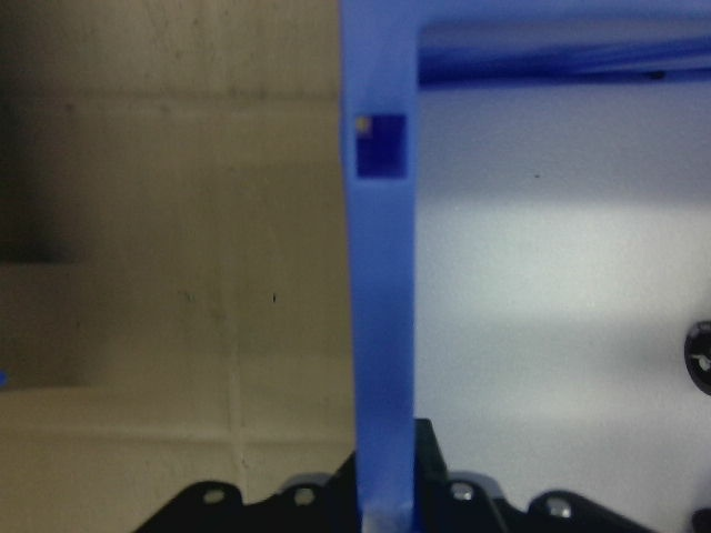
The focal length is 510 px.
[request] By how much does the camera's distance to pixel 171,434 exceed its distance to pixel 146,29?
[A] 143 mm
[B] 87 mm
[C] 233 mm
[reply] B
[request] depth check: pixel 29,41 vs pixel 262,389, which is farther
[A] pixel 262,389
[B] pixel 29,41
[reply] A
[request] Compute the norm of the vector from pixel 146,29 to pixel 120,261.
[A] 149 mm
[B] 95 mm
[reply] A
